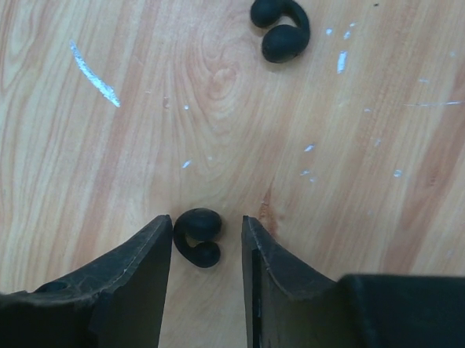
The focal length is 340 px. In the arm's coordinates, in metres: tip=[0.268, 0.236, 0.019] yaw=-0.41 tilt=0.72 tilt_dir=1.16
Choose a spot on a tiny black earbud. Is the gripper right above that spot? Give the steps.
Tiny black earbud: at (199, 221)
Going straight down, the gripper lands at: (202, 226)
Gap right in the image ~ -0.001 m
Gap up in the image ~ 0.003 m
Image right, in the arm's axes = (cos(yaw), sin(yaw)) = (cos(-0.41), sin(-0.41)) = (0.917, -0.399)
Image up, in the arm's axes = (-sin(yaw), cos(yaw)) = (0.399, 0.917)
Move = gap right * image right + gap up * image up = -0.001 * (0.917, -0.399) + 0.003 * (0.399, 0.917) = (0.000, 0.003) m
New position = tip + move = (0.268, 0.236) + (0.000, 0.003) = (0.268, 0.239) m
Distance to move = sqrt(0.000**2 + 0.003**2) = 0.003 m
Lined up (within 0.02 m)? 0.003 < 0.02, so yes
